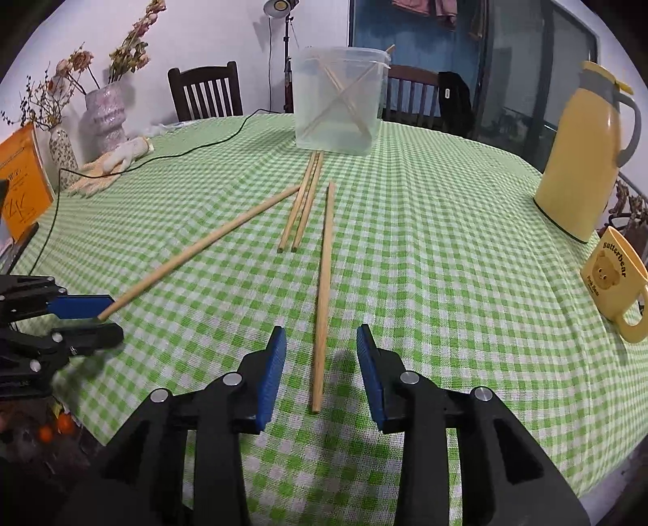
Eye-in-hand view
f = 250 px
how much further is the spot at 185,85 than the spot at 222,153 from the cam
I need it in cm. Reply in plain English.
Roughly 26.2 centimeters.
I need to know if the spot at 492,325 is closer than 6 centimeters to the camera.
no
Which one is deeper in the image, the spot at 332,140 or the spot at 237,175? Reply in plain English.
The spot at 332,140, by depth.
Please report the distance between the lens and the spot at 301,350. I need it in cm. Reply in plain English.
It's 13.7 centimeters away.
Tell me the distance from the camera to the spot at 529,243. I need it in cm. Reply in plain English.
The spot at 529,243 sits about 22.1 centimeters away.
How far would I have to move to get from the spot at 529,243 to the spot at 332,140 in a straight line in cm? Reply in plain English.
Estimated: 32.0 centimeters.
